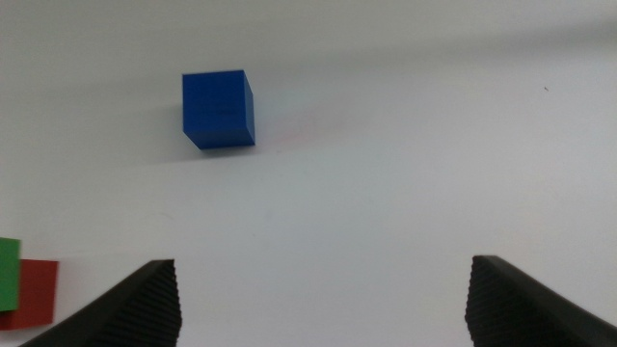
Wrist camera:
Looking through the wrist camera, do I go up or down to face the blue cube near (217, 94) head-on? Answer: Move the hand up.
